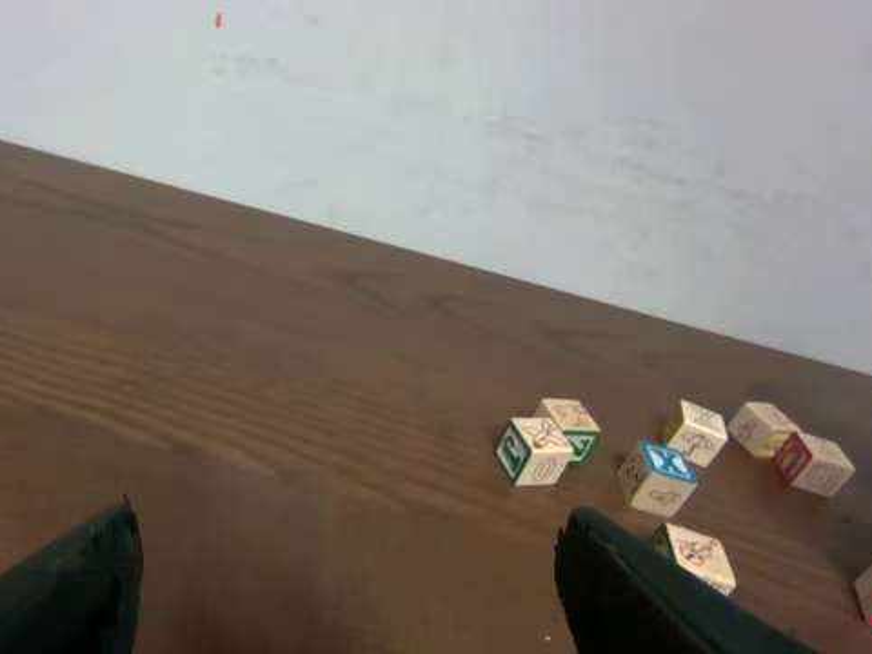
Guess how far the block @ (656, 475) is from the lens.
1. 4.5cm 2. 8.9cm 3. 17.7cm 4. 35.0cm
4
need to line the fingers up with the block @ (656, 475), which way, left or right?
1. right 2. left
1
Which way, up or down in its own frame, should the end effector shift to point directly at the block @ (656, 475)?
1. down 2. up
1
